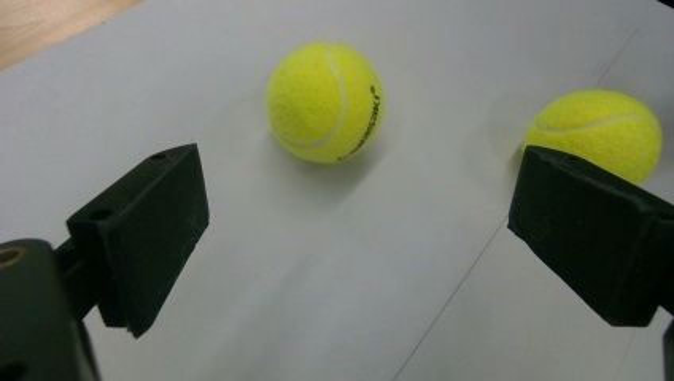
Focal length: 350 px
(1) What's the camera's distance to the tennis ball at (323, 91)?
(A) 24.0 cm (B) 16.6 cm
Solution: (B) 16.6 cm
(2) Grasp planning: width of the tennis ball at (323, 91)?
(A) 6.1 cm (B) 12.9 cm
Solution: (A) 6.1 cm
